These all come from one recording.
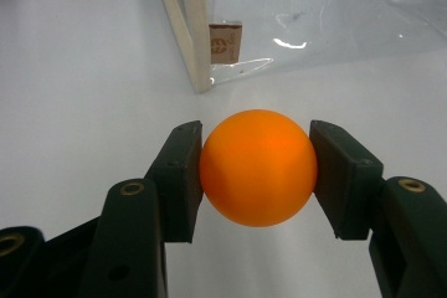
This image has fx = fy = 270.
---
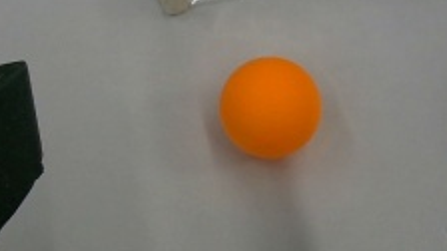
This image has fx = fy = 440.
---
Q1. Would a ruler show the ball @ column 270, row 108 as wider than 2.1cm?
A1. yep

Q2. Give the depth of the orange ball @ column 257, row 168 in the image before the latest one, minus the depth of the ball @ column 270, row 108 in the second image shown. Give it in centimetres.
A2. -7.3

